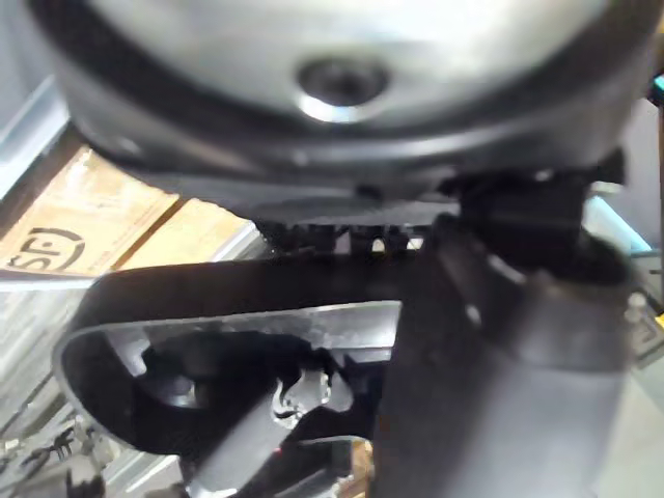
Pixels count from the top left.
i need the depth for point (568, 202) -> 49 mm.
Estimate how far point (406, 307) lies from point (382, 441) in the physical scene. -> 31 mm.
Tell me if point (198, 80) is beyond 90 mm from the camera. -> No.
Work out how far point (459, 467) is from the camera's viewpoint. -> 48 mm.
